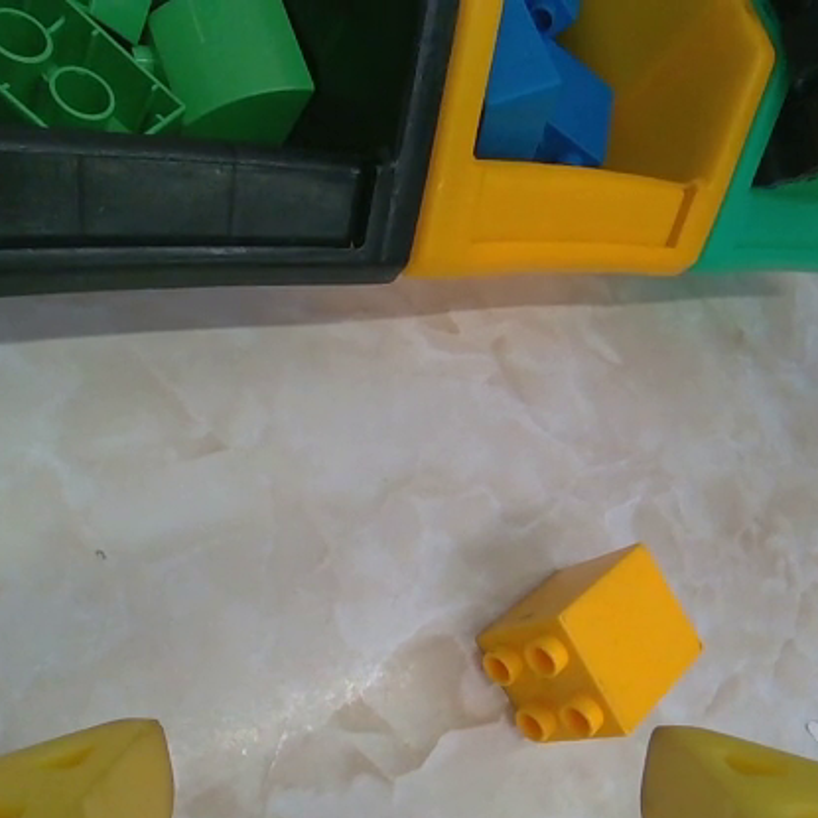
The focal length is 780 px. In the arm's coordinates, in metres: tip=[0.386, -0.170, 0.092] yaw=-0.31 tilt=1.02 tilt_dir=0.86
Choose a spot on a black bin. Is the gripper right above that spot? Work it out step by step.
Black bin: pixel (119, 207)
Spot straight below the gripper: (197, 793)
Error right in the picture ~ -0.041 m
Error up in the picture ~ 0.097 m
Picture right, in the arm's axes = (cos(yaw), sin(yaw)) = (cos(-0.31), sin(-0.31)) = (0.952, -0.305)
Picture up, in the arm's axes = (-sin(yaw), cos(yaw)) = (0.305, 0.952)
Move = error right * picture right + error up * picture up = -0.041 * (0.952, -0.305) + 0.097 * (0.305, 0.952) = (-0.009, 0.105) m
New position = tip + move = (0.386, -0.170) + (-0.009, 0.105) = (0.377, -0.065) m
Length of the move = sqrt((-0.009)**2 + 0.105**2) = 0.105 m
Lined up (within 0.02 m)? 0.105 >= 0.02, so no
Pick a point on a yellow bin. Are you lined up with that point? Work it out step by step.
Yellow bin: pixel (562, 217)
Spot straight below the gripper: (197, 793)
Error right in the picture ~ 0.068 m
Error up in the picture ~ 0.147 m
Picture right, in the arm's axes = (cos(yaw), sin(yaw)) = (cos(-0.31), sin(-0.31)) = (0.952, -0.305)
Picture up, in the arm's axes = (-sin(yaw), cos(yaw)) = (0.305, 0.952)
Move = error right * picture right + error up * picture up = 0.068 * (0.952, -0.305) + 0.147 * (0.305, 0.952) = (0.110, 0.119) m
New position = tip + move = (0.386, -0.170) + (0.110, 0.119) = (0.496, -0.051) m
Length of the move = sqrt(0.110**2 + 0.119**2) = 0.162 m
Lined up (within 0.02 m)? 0.162 >= 0.02, so no
